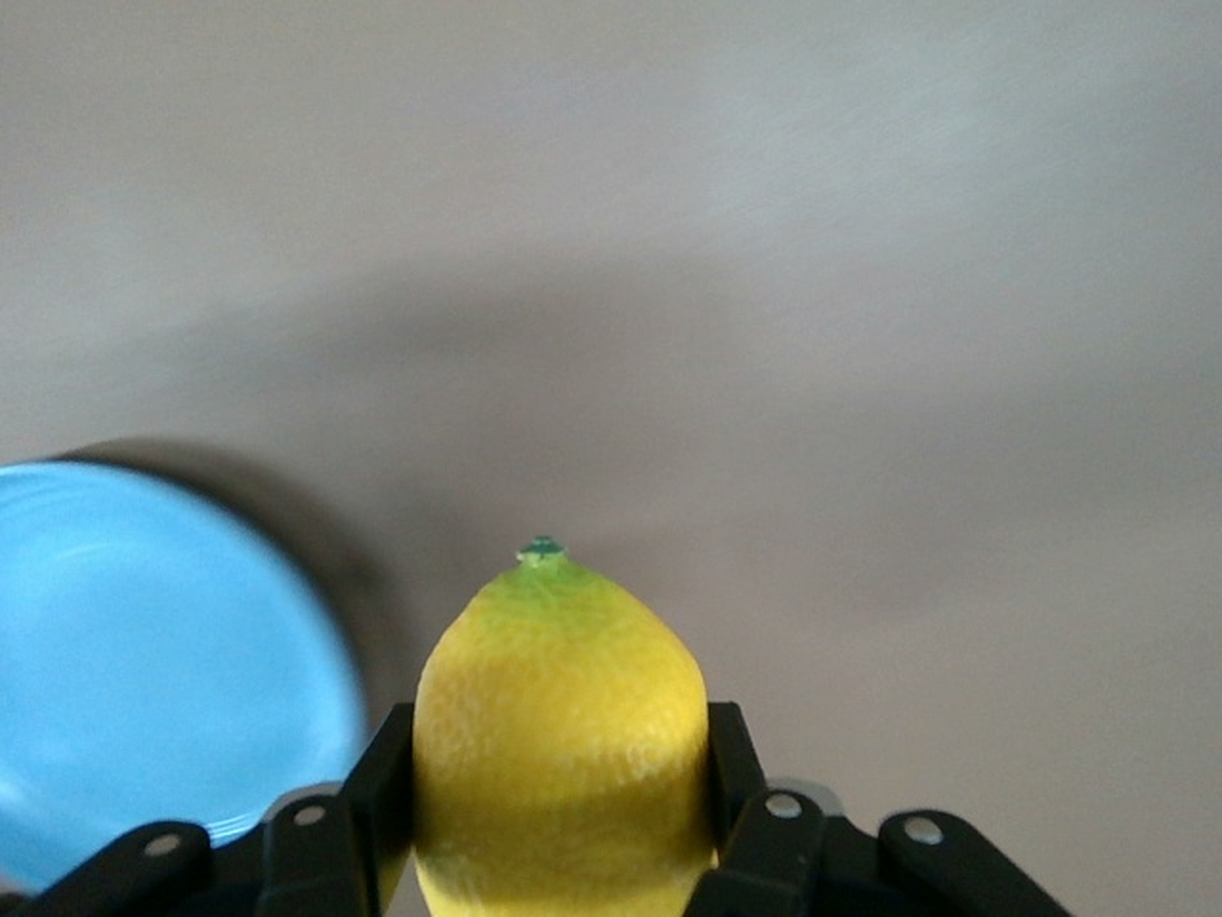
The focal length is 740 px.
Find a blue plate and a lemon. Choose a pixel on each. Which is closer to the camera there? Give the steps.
Blue plate: pixel (180, 679), depth ≈ 29.3 cm
Lemon: pixel (562, 736), depth ≈ 12.1 cm
Comparison: 12.1 < 29.3
Closer: lemon
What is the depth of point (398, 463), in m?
0.28
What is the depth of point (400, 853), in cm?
13.3
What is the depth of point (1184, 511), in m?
0.27
